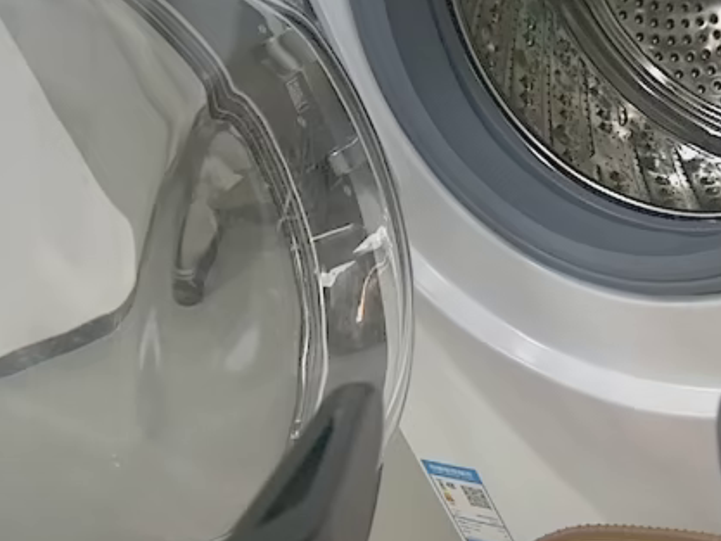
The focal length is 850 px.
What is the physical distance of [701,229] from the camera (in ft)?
1.451

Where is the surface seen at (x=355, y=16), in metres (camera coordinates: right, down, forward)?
(-0.002, -0.143, 0.484)

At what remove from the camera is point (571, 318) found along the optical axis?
50.7 cm

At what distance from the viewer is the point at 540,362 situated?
525 millimetres

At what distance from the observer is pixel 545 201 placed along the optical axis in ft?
1.612

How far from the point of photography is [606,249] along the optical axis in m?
0.467

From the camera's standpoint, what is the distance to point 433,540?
0.775 metres

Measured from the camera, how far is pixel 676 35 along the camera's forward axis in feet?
2.020

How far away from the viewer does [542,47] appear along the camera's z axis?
23.04 inches

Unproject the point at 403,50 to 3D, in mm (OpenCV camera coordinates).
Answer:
(25, -125, 484)

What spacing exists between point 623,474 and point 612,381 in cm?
7.0

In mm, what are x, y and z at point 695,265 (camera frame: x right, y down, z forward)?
(178, -2, 428)

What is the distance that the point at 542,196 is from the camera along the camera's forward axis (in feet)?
1.616

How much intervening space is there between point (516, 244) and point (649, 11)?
0.826ft
